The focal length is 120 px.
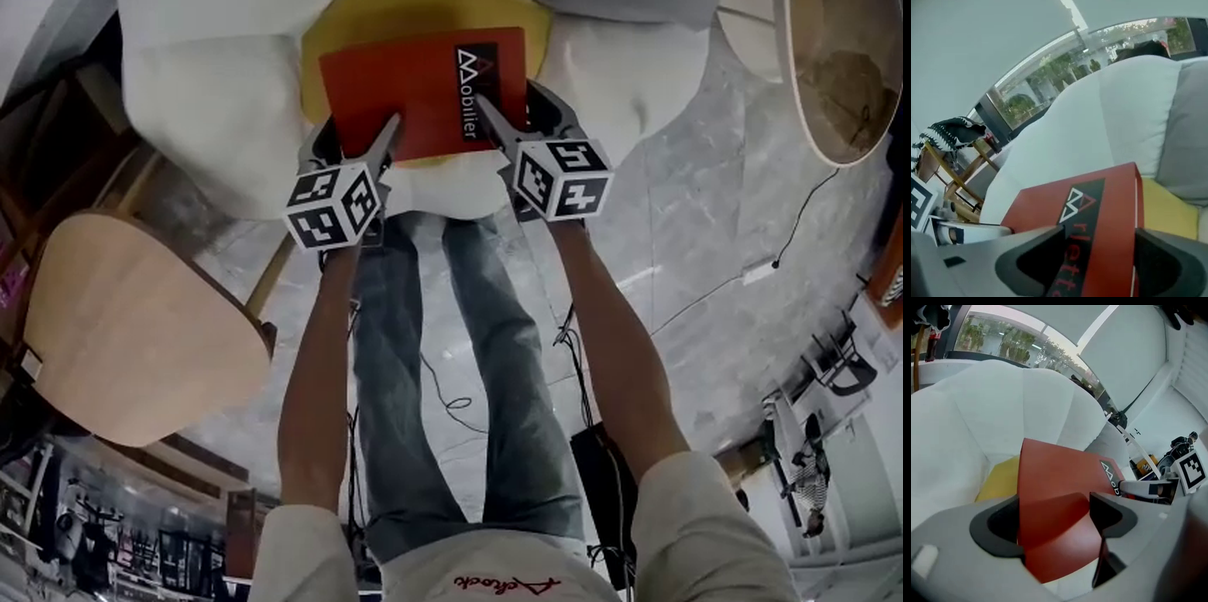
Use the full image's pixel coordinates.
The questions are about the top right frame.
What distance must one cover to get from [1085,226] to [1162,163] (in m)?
0.24

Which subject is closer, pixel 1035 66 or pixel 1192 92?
pixel 1192 92

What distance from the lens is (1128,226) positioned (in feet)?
0.22

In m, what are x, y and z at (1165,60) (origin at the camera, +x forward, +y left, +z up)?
(0.207, -0.242, 0.245)

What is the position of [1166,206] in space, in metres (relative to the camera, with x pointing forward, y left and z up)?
(0.153, -0.193, -0.107)

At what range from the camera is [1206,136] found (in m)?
0.10

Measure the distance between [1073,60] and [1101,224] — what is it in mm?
932

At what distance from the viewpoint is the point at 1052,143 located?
0.44 m

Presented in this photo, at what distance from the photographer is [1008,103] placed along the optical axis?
3.219 feet

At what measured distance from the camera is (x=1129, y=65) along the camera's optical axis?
0.28 metres

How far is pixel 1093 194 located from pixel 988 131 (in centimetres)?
107.3

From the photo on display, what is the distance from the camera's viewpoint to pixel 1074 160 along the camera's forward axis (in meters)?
0.39

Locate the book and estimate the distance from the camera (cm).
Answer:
(1082,226), 8.9 cm

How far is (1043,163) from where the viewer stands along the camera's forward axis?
43.8cm

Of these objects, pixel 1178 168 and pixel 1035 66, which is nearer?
pixel 1178 168

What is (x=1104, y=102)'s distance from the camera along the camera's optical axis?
0.33m

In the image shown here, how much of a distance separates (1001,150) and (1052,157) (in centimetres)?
57.5

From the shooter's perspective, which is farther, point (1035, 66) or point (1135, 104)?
point (1035, 66)
